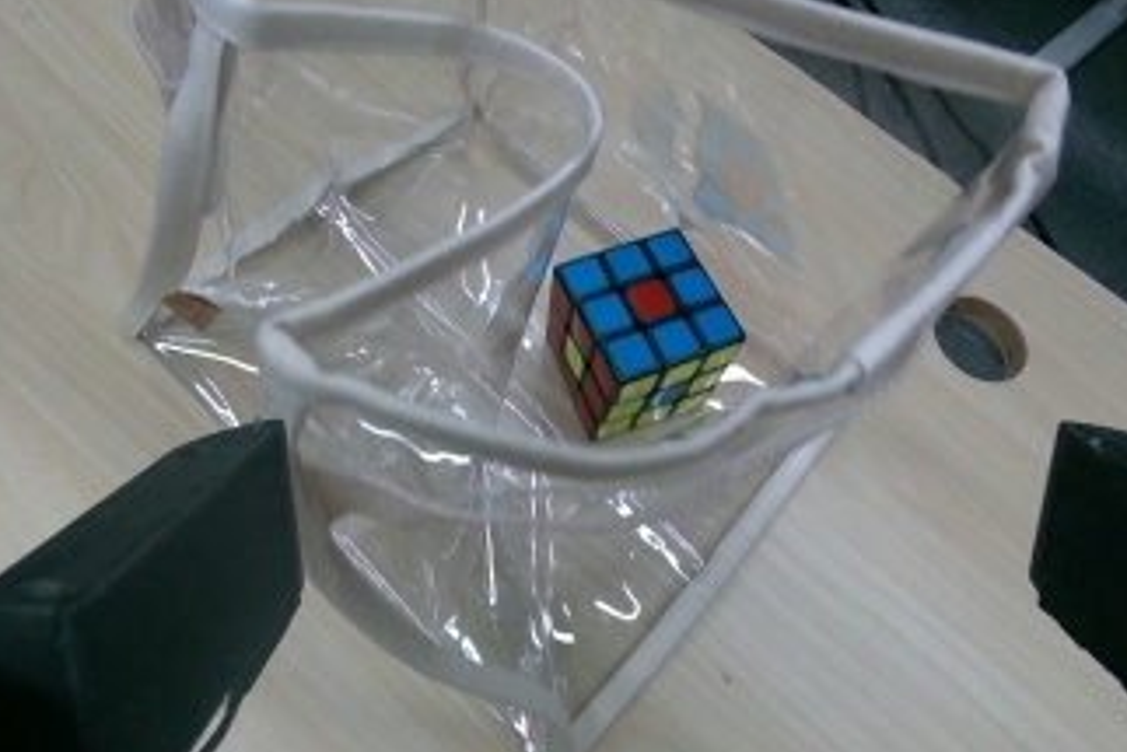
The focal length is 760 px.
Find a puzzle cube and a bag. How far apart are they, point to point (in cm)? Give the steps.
Puzzle cube: at (642, 327), depth ≈ 28.7 cm
Bag: at (386, 145), depth ≈ 37.9 cm
Gap in the image plane ≈ 15.7 cm
Depth gap = 37.9 − 28.7 = 9.2 cm
Straight-line distance = √(gap in the image plane² + depth gap²) = √(15.7² + 9.2²) = 18.2 cm
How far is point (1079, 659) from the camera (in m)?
0.31
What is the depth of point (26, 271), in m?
0.32
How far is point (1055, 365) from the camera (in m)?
0.38
